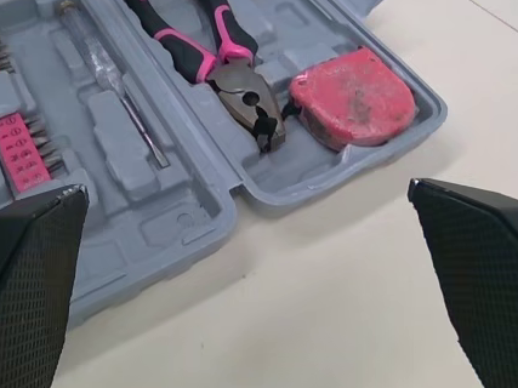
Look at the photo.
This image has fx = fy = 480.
How broad is the pink perforated handle near <23, 163>, in millimeters? A rough figure will do. Leave out the unit.
16
How far does the grey tool case lie from the point of view of this shot, in millimeters? A rough figure will do. Leave out the unit.
218
how far is it the grey tool case near <155, 218> to the pink perforated handle near <23, 163>
Report lengths in millimeters. A rough figure will do. Leave out the unit.
68
Give me the depth of the pink perforated handle near <23, 163>. Report lengths in millimeters. A rough figure will do. Leave out the unit.
226
